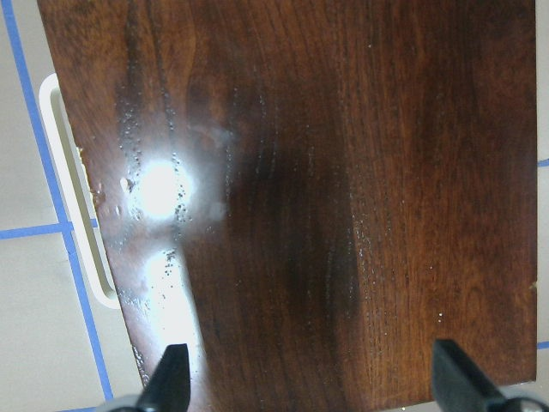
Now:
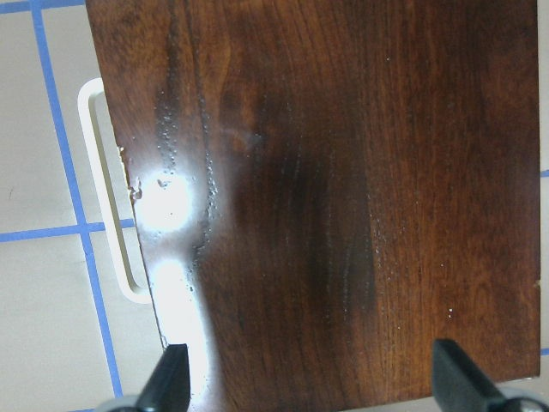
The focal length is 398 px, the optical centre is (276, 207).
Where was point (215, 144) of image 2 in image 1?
[183, 142]
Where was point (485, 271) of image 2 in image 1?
[478, 273]
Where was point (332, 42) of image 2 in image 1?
[307, 28]
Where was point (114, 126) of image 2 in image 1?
[72, 125]
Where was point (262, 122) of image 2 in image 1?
[232, 117]
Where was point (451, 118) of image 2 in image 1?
[440, 109]
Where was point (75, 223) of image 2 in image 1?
[56, 222]
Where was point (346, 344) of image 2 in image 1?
[329, 352]
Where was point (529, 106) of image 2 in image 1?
[525, 95]
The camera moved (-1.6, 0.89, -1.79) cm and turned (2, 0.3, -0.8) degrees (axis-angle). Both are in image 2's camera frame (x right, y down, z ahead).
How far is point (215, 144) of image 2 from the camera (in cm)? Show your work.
Same point in image 1: (183, 142)
Lens distortion: small
Corrected for the turn = (183, 142) rotated by (-2, -0.3, 0.8) degrees = (182, 155)
Disparity in x = 182 − 215 = -33 px
Pixels from centre = 182 − 276 = -94 px
Depth = (focal length × move right − pixels from centre × move ahead) / disparity = (398 × (-1.6) − (-94) × (-1.79)) / (-33) = (-636.8 − 168.26) / (-33) = -805.06 / (-33) = 24.4 cm
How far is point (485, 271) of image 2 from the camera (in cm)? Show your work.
Same point in image 1: (478, 273)
Lens distortion: small
Corrected for the turn = (478, 273) rotated by (-2, -0.3, 0.8) degrees = (476, 290)
Disparity in y = 290 − 271 = 19 px
Pixels from centre = 290 − 207 = 83 px
Depth = (focal length × move down − pixels from centre × move ahead) / disparity = (398 × 0.89 − 83 × (-1.79)) / 19 = (354.22 − (-148.57)) / 19 = 502.79 / 19 = 26.5 cm
